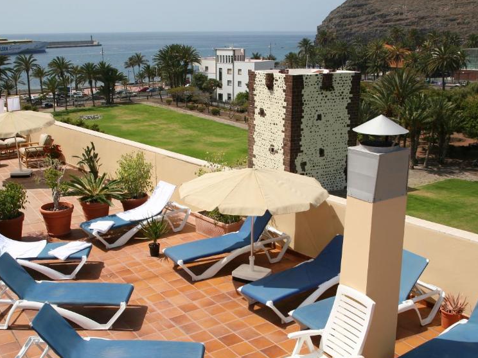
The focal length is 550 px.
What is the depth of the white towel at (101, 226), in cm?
864.8
